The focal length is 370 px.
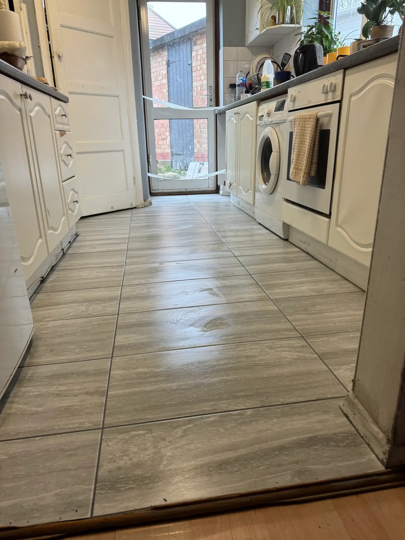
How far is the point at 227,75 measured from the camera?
402cm

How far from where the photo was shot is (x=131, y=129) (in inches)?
143

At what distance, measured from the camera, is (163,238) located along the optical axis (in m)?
2.62

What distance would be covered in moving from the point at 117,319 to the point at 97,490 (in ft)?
2.52

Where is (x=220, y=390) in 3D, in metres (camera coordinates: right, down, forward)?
(0.05, 0.34, 1.05)

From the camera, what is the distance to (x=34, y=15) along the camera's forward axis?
2875mm

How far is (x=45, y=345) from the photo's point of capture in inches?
51.3

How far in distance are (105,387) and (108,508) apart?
392 mm

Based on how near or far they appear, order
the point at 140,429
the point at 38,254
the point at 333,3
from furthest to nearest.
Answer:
the point at 333,3 > the point at 38,254 > the point at 140,429

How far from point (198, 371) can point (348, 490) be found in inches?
20.1

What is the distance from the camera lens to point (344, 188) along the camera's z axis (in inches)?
65.7

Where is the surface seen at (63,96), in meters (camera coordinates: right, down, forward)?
(-0.92, -1.15, 2.44)

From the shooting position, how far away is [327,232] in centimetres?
185

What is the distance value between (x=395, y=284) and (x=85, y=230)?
8.68 ft

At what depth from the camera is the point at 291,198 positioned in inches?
88.3

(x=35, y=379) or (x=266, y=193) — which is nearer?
(x=35, y=379)

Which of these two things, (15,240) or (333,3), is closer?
(15,240)

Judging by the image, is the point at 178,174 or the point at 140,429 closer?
the point at 140,429

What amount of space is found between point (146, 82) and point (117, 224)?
2.08m

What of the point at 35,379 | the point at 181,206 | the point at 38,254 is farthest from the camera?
the point at 181,206

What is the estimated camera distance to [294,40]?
3369mm

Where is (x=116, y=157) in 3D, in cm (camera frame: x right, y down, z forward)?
(-84, -110, 357)

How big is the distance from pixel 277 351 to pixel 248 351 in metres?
0.10
